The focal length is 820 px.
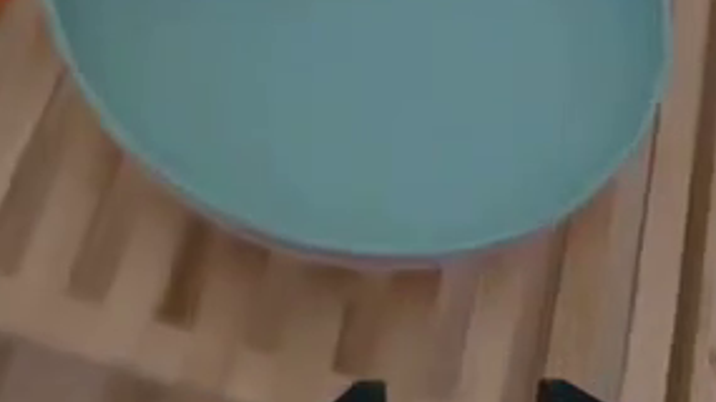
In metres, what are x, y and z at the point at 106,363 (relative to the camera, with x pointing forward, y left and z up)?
(0.233, 0.072, -0.047)

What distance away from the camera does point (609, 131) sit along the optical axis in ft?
0.850

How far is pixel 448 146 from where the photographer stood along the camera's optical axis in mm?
257

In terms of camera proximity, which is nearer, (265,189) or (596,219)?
(265,189)

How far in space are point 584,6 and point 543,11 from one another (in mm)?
15

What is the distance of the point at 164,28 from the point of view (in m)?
0.247

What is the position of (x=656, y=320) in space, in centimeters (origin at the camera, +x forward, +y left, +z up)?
(26.8, -10.1, -4.0)

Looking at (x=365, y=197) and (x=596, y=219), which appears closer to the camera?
(x=365, y=197)

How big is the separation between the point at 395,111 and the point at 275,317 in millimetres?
74

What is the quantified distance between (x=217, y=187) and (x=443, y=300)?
8.1cm

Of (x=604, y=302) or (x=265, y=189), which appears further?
(x=604, y=302)

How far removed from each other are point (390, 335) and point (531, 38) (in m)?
0.113

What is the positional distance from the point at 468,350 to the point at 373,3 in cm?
11.8

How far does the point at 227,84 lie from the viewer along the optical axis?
0.808ft

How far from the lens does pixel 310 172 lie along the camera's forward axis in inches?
9.42

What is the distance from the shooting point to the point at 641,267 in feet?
0.906

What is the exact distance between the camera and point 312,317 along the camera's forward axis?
249 mm

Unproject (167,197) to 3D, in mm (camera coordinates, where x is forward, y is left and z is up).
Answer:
(257, 59, 1)

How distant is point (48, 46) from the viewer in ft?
0.887

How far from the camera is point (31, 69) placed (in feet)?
0.875

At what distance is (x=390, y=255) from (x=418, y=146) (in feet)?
0.165
